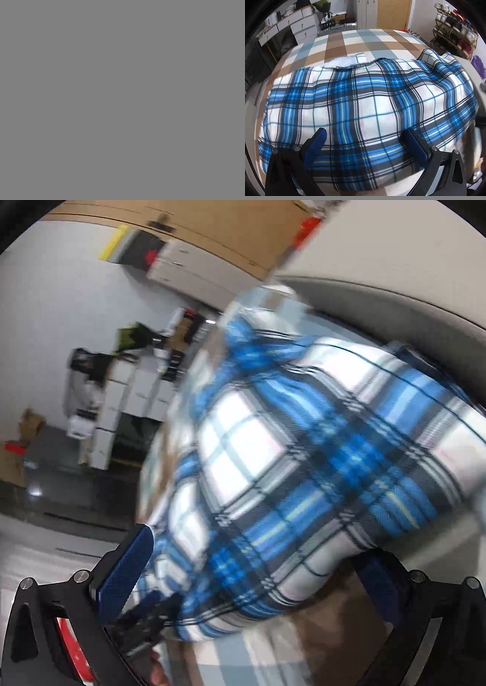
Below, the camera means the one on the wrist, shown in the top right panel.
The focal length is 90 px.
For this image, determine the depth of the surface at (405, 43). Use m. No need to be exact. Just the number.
0.27

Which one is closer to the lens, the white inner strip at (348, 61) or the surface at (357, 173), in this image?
surface at (357, 173)

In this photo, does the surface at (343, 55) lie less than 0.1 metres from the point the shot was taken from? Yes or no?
no

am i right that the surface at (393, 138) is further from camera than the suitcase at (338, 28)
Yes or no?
no

